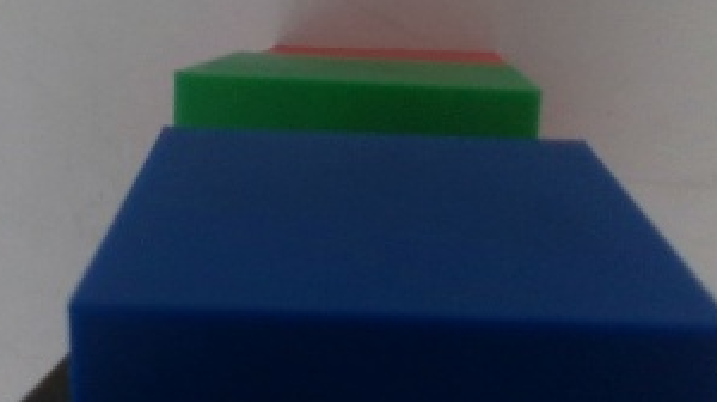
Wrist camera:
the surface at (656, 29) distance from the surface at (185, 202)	0.158 meters
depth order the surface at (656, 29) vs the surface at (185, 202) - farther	the surface at (656, 29)
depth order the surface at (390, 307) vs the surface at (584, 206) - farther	the surface at (584, 206)
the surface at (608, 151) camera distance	0.239 meters
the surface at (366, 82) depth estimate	0.161 meters
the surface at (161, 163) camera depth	0.115 meters
